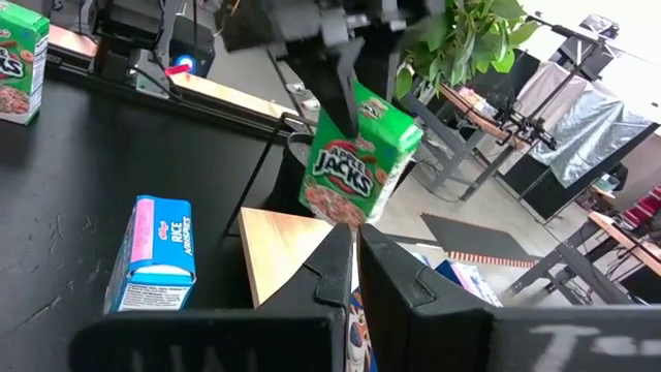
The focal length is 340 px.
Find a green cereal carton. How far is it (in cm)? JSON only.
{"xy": [354, 169], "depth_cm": 27.7}
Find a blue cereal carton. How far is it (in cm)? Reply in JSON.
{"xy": [152, 279], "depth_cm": 21.2}
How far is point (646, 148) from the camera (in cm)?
354.8
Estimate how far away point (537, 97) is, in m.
3.42
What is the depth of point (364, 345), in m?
0.29
